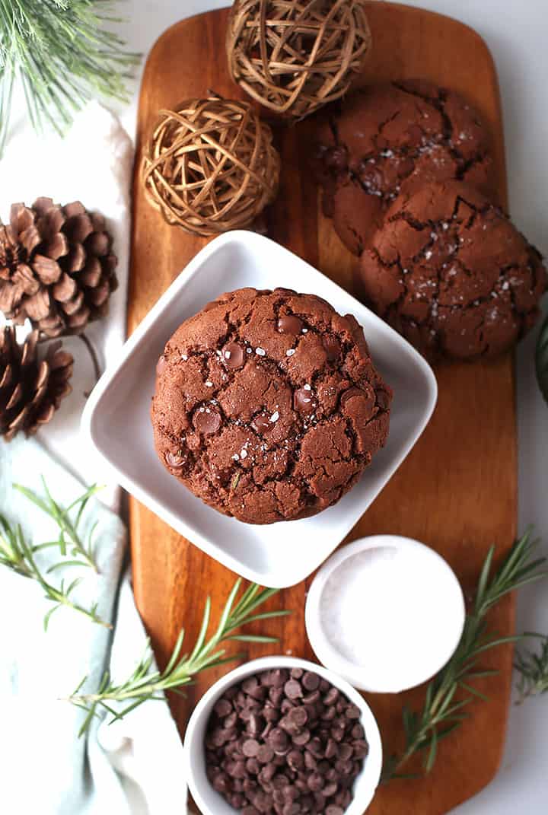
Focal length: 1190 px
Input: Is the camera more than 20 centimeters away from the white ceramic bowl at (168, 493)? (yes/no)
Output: yes
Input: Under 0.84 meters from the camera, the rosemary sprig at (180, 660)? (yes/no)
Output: yes
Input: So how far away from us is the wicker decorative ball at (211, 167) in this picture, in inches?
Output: 18.0
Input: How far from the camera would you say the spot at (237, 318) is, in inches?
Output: 17.2
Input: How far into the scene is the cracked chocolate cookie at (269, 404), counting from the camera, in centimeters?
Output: 43.3
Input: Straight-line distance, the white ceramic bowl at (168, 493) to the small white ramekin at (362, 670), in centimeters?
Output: 10.9
